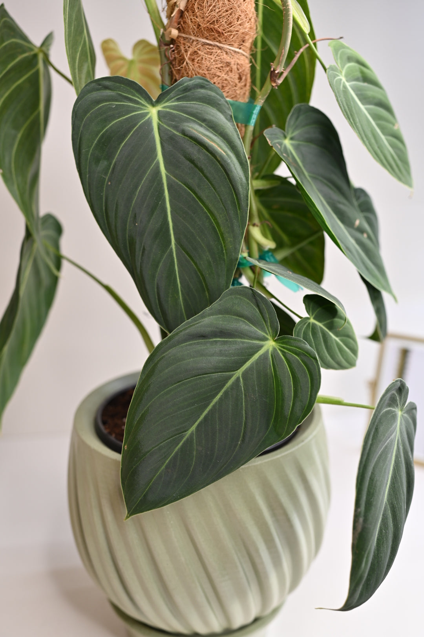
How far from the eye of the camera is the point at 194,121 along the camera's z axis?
53 centimetres

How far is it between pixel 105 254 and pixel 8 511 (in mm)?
605

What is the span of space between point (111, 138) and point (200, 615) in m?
0.59

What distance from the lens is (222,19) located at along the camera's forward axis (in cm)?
62

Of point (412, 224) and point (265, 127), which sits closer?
point (265, 127)

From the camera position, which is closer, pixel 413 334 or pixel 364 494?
pixel 364 494

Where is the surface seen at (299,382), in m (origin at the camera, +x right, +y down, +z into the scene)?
(0.09, 0.06, 0.54)

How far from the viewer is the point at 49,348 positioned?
134cm

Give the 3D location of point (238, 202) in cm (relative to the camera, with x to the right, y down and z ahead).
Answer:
(3, -11, 53)

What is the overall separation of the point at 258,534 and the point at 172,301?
0.32m

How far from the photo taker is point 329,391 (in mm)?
1557

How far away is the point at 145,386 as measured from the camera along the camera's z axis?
52 cm

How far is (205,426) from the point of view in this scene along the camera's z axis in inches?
20.7

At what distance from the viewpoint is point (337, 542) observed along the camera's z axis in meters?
1.09

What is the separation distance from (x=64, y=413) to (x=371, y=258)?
965 millimetres

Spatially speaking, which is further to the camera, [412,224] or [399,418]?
[412,224]

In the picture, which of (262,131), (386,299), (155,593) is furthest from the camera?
(386,299)

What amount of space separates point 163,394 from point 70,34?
1.33 feet

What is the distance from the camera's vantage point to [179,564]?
2.16 ft

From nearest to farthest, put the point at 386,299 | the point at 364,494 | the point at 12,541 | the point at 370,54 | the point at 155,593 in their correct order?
the point at 364,494
the point at 155,593
the point at 12,541
the point at 370,54
the point at 386,299

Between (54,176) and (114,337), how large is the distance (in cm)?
42

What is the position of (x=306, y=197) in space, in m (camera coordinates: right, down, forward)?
(0.11, -0.13, 0.60)

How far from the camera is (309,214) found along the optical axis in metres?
0.86
